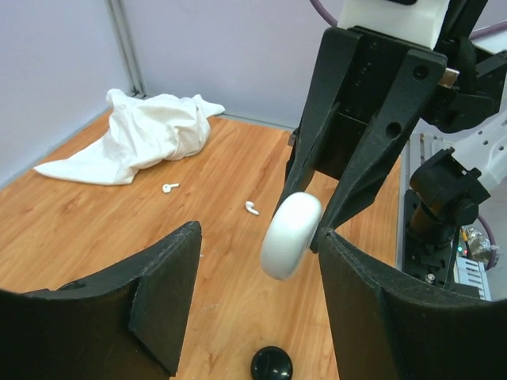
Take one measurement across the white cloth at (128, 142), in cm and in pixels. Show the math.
True size ≈ 17.6 cm
Endpoints: (126, 184), (132, 98)
Size in pixels = √((132 − 126)² + (184 − 98)²) = 86 px
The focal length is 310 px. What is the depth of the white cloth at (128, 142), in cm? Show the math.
Distance from the camera = focal length × true size ÷ size in pixels = 310 × 17.6 ÷ 86 = 63.4 cm
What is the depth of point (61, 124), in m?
0.70
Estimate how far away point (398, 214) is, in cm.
54.3
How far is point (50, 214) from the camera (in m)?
0.53
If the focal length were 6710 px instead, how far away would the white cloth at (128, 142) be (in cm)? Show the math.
Distance from the camera = focal length × true size ÷ size in pixels = 6710 × 17.6 ÷ 86 = 1373.2 cm
